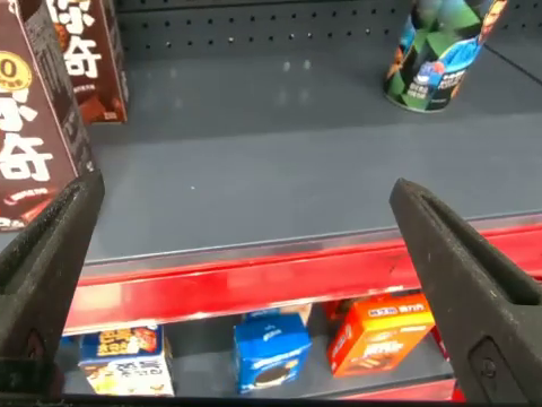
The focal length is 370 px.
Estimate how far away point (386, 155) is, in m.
0.318
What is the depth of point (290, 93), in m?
0.383
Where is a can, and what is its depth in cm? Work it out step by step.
Position in the image: (449, 24)
Endpoints: (406, 26), (471, 62)
Apparent span = √((471 − 406)² + (62 − 26)²) = 74 px
Real span ≈ 6.6 cm
Depth = focal length × real span ÷ apparent span = 370 × 6.6 ÷ 74 = 33.0 cm
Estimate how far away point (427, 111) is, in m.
0.364
